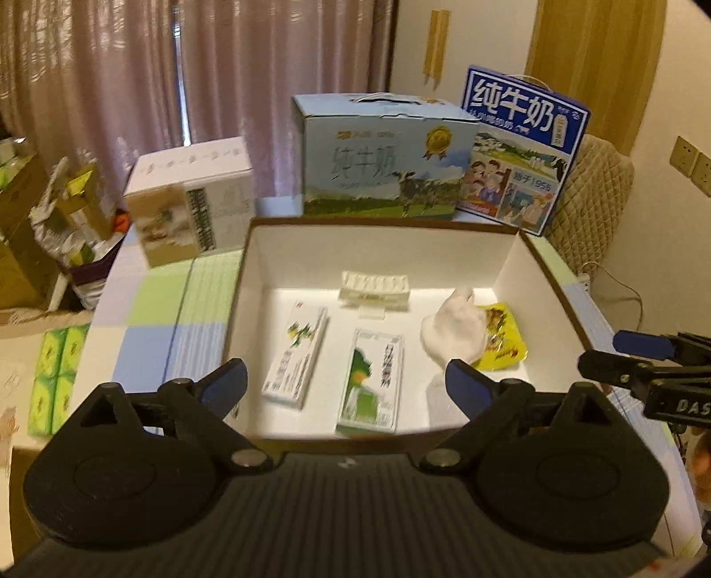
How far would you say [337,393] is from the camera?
0.344 meters

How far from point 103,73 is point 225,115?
0.606 metres

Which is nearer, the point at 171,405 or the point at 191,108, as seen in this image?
the point at 171,405

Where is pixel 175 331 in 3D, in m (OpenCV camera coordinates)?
(-0.218, 0.063, 0.379)

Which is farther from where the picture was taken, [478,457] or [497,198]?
[497,198]

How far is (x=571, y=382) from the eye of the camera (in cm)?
28.2

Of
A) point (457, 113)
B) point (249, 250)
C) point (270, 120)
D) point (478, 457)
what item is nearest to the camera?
point (478, 457)

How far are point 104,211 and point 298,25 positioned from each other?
97.0cm

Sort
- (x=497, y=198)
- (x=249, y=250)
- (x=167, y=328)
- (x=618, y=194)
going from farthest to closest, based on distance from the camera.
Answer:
(x=618, y=194)
(x=497, y=198)
(x=167, y=328)
(x=249, y=250)

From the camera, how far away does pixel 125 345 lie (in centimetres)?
35.2

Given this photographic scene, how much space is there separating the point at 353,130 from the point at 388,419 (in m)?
0.355

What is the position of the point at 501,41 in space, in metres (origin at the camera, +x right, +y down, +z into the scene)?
(0.337, -0.525, 0.520)

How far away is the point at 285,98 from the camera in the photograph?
120.9 cm

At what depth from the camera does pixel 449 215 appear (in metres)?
0.578

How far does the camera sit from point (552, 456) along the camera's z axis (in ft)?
0.172

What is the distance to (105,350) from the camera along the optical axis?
1.122ft

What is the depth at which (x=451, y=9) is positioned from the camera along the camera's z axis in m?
0.640

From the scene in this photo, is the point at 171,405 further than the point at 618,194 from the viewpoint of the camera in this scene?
No

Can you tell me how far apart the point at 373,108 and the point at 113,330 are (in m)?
0.475

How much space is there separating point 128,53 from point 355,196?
123.4cm

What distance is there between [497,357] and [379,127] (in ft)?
1.109

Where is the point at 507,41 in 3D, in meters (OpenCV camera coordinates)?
(0.343, -0.513, 0.505)

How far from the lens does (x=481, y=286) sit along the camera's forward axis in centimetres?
46.6
